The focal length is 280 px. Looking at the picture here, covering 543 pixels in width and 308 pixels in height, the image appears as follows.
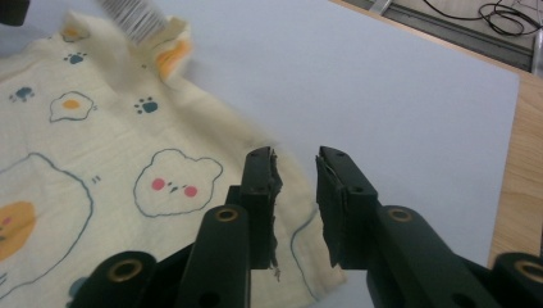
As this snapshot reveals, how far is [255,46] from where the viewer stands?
25.0cm

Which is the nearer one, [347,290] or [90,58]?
[347,290]

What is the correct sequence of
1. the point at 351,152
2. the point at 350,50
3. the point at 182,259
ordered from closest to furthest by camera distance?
1. the point at 182,259
2. the point at 351,152
3. the point at 350,50

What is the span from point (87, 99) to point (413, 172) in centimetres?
24.5

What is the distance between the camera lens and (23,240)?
0.519ft

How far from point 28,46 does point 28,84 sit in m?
0.045

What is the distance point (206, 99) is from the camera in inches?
8.14

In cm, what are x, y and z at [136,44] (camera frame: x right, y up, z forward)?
(-11.0, 9.0, 22.7)

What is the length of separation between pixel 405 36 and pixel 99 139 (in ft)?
0.923

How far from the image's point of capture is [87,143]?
192mm

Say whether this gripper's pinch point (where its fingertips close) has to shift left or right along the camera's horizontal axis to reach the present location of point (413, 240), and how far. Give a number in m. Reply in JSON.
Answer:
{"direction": "right", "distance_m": 0.022}

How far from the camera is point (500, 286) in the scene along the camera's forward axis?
0.057 metres

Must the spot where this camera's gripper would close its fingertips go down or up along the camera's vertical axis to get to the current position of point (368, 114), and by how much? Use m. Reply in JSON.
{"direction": "up", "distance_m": 0.037}

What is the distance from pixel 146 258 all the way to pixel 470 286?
0.208ft

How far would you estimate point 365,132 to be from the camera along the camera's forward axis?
207 millimetres

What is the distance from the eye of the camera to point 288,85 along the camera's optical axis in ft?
0.748

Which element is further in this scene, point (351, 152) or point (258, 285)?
point (351, 152)

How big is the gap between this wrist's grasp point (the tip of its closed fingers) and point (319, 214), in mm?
66

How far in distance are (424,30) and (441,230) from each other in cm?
147.5

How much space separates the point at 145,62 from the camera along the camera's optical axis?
22.8 cm

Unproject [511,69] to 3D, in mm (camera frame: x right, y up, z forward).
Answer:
(229, 80, 263)

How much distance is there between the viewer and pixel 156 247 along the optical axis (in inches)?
6.24

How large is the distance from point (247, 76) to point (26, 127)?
0.165 meters

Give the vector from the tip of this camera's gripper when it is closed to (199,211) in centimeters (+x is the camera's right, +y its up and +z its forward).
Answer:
(-5.3, -2.9, 5.8)

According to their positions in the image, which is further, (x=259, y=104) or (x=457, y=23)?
(x=457, y=23)

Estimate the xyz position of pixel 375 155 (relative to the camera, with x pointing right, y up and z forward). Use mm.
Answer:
(74, -2, 197)

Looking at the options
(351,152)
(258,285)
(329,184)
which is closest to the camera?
(329,184)
